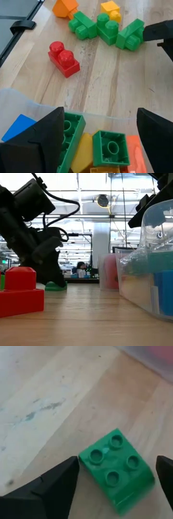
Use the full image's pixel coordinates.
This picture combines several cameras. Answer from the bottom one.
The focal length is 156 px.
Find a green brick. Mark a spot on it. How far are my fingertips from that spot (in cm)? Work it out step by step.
Where the fingertips would meet: at (115, 461), depth ≈ 11.0 cm
Green brick: at (116, 469), depth ≈ 9.1 cm
Ahead = object depth - fingertip depth = 9.1 - 11.0 = -1.9 cm
Right of the fingertips ≈ -0.1 cm
Down from the fingertips ≈ 0.1 cm
Total distance = √(ahead² + right² + down²) = √((-1.9)² + (-0.1)² + 0.1²) = 1.9 cm
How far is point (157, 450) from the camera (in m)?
0.108
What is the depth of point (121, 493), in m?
0.091
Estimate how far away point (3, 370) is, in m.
0.110
